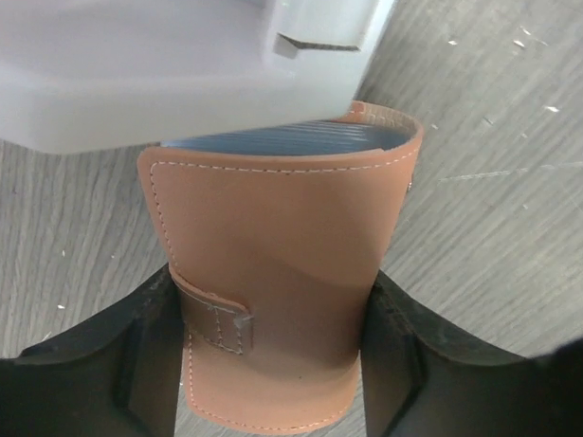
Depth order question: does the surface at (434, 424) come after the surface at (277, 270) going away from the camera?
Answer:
nope
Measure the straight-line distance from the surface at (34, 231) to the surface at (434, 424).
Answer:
16.3 centimeters
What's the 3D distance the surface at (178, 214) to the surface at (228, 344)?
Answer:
4.3 centimeters
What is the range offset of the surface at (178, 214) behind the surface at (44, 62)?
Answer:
5.2 centimeters
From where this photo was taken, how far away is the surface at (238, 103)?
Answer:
6.8 centimeters
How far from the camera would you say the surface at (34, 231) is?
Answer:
16.3 centimeters
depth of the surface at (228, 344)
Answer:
11.8 centimeters
